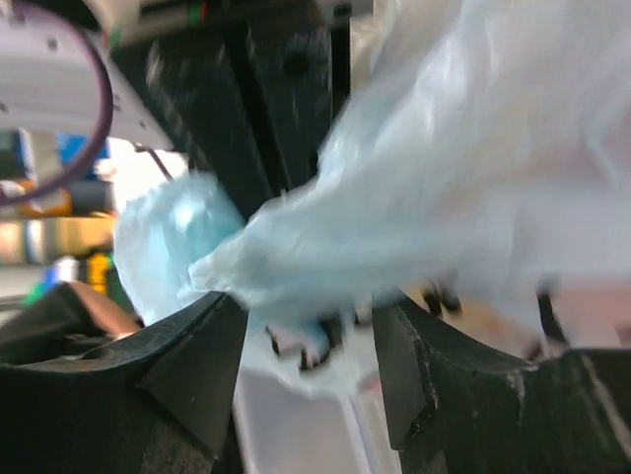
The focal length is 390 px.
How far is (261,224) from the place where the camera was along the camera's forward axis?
0.352 ft

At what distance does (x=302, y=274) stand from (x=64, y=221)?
2597 millimetres

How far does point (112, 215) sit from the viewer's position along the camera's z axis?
2491 mm

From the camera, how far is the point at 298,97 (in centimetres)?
11.4

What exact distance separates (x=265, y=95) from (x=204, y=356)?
0.073m

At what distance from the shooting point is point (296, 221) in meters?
0.105

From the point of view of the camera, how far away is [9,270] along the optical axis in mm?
2155

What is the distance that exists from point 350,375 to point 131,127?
0.329 meters

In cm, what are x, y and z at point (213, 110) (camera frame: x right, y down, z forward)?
(-3.2, -3.6, 11.2)

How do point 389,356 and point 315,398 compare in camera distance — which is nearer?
point 389,356

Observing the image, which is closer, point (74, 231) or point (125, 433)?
point (125, 433)

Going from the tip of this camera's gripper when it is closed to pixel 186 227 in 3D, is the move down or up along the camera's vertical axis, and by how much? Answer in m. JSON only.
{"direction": "up", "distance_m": 0.021}

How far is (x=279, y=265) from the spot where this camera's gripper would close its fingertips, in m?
0.037

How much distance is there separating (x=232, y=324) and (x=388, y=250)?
0.178ft

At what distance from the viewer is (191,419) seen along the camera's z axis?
85mm

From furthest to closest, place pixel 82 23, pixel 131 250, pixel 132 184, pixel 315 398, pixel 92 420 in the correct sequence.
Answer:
pixel 132 184 > pixel 315 398 > pixel 82 23 > pixel 131 250 > pixel 92 420

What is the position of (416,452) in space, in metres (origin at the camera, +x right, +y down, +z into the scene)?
(0.019, 0.044, 0.077)

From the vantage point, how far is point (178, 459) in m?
0.081

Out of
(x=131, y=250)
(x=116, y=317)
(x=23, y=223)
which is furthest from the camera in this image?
(x=23, y=223)

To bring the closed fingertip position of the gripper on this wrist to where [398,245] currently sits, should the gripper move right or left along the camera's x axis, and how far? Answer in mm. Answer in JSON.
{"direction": "right", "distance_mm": 26}

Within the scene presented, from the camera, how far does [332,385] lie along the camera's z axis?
194mm

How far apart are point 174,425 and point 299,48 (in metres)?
0.094

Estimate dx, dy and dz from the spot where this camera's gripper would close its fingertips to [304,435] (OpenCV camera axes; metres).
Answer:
(-0.021, 0.260, 0.386)

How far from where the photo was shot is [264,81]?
0.109m

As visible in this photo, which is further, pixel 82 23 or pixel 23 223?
pixel 23 223

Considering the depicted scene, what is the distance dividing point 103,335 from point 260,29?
1.032m

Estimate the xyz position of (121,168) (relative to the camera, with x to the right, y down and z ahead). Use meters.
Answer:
(-1.331, -0.441, 2.546)
